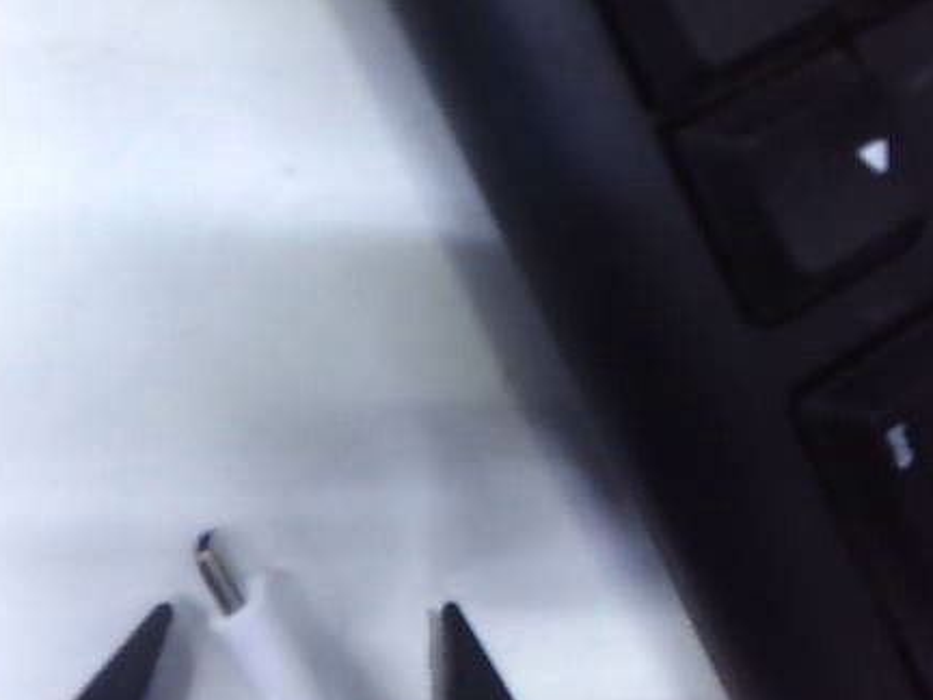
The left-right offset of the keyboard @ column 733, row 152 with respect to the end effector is 4cm to the right.
